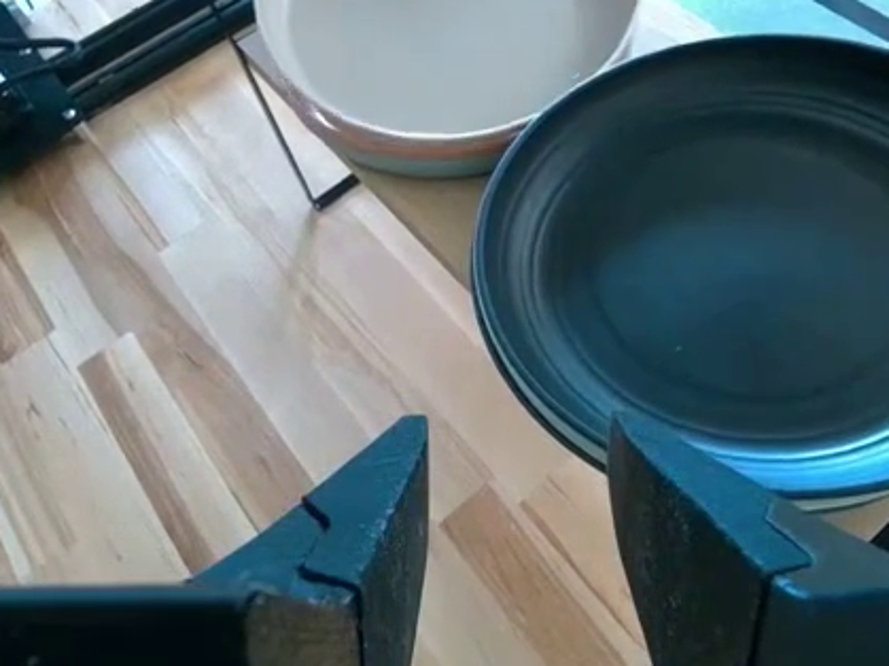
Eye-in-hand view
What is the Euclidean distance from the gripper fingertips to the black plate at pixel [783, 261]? 186 millimeters
